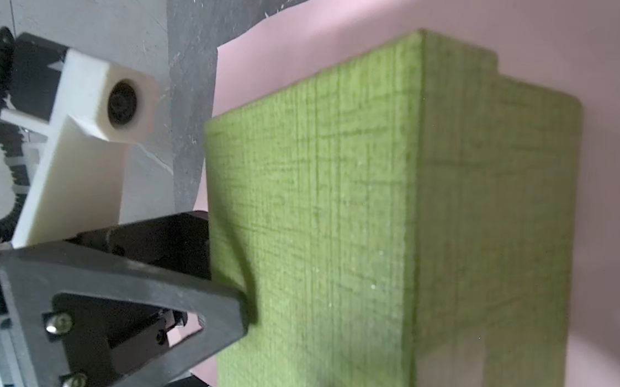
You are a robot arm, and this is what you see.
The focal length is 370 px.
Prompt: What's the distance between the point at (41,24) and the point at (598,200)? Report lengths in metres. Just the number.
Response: 0.70

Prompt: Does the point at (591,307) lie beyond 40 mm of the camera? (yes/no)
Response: Yes

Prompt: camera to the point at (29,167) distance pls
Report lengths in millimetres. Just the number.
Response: 188

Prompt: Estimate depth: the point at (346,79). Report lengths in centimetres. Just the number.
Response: 8

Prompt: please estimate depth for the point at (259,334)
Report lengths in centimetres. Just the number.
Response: 13

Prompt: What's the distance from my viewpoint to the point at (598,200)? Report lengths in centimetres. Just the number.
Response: 10

